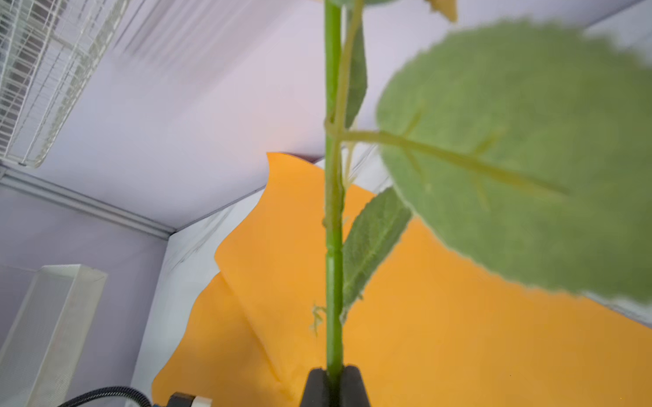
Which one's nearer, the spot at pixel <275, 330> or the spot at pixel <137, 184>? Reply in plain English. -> The spot at pixel <275, 330>, by the look of it.
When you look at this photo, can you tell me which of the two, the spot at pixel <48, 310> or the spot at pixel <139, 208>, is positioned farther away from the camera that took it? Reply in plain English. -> The spot at pixel <139, 208>, it's more distant.
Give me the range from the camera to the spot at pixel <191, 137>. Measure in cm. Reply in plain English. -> Around 52.5 centimetres.
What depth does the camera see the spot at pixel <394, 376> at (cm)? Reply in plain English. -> Close to 30.0 centimetres.
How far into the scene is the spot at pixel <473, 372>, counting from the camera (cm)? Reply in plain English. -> I'd estimate 25.9 centimetres.
